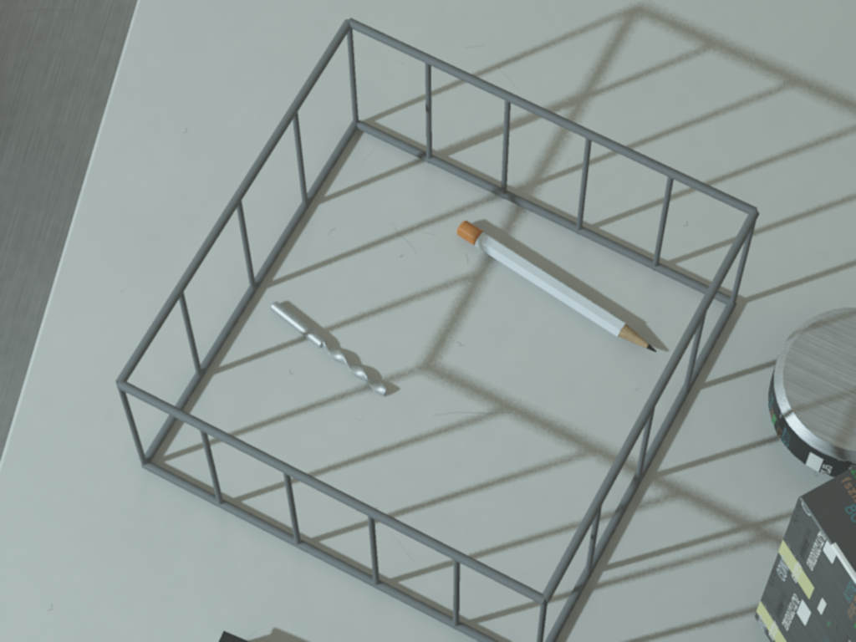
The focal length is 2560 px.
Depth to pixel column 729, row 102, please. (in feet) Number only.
4.6

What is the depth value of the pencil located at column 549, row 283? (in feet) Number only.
4.4

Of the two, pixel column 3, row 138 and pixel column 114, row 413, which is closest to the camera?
pixel column 114, row 413

